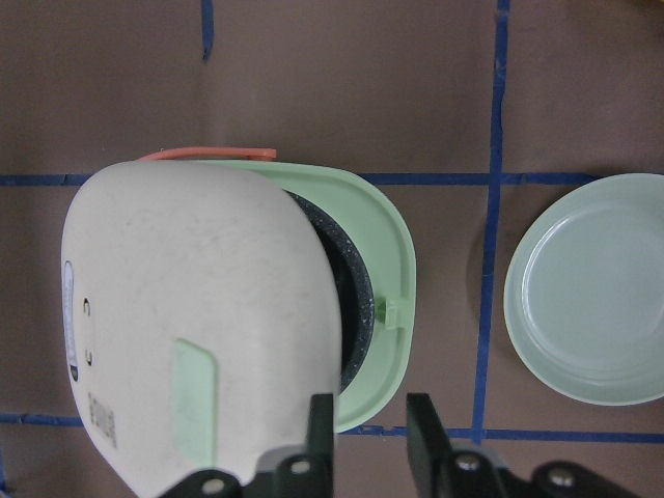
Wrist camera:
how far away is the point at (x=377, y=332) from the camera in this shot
Along the camera's viewing axis, the point at (x=377, y=332) is 0.271 m out.
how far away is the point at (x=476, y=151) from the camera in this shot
Along the camera's viewing axis, the point at (x=476, y=151) is 0.408 m out.
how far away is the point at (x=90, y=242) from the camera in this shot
Along the camera's viewing axis, the point at (x=90, y=242) is 0.218 m out.
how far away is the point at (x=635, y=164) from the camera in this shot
Along the camera's viewing axis, the point at (x=635, y=164) is 0.403 m out.
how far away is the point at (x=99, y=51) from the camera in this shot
Along the camera's viewing axis, the point at (x=99, y=51) is 0.411 m out.
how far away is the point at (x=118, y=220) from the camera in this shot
Along the camera's viewing axis, the point at (x=118, y=220) is 0.198 m out.
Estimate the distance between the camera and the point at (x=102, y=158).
The camera is separated from the point at (x=102, y=158) by 0.427 m.
